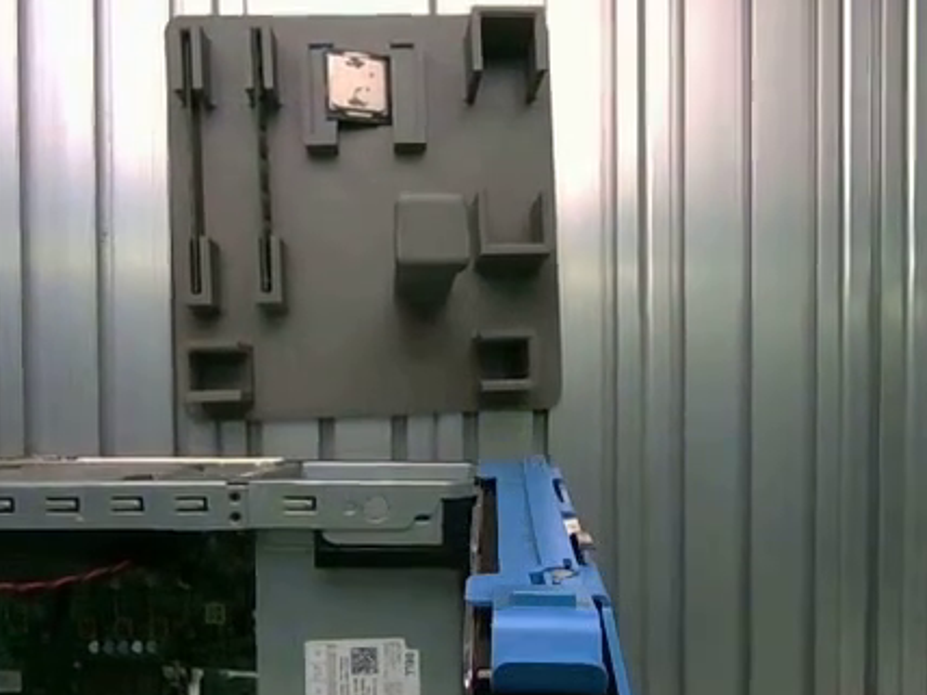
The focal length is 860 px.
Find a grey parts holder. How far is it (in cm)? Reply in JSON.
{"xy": [362, 219], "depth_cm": 46.0}
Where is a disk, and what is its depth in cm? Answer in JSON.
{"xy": [546, 676], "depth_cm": 12.3}
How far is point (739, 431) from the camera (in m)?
0.49
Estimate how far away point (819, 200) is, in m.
0.49
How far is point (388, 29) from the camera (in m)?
0.46
